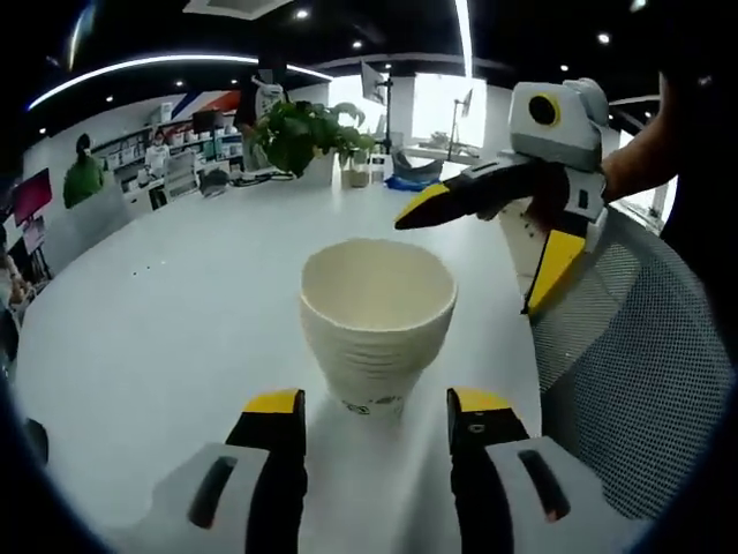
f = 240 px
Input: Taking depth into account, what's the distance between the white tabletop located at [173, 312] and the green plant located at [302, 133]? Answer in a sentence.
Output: Between the white tabletop located at [173, 312] and the green plant located at [302, 133], the distance is 21.7 inches.
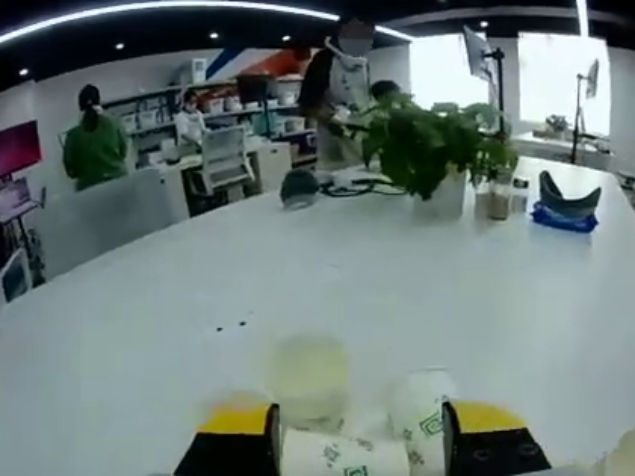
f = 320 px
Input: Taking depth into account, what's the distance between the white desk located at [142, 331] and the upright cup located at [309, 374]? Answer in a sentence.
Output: Between the white desk located at [142, 331] and the upright cup located at [309, 374], the distance is 13.1 inches.
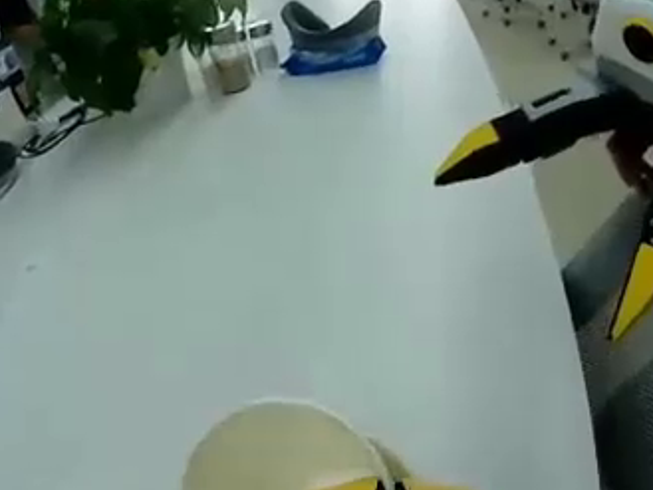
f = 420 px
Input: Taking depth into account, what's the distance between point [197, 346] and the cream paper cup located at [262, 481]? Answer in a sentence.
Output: Between point [197, 346] and the cream paper cup located at [262, 481], the distance is 8.8 inches.
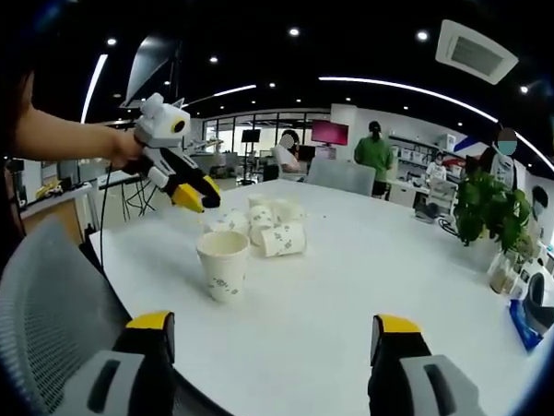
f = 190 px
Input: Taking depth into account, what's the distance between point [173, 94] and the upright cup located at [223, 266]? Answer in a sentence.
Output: Between point [173, 94] and the upright cup located at [223, 266], the distance is 29.9 inches.
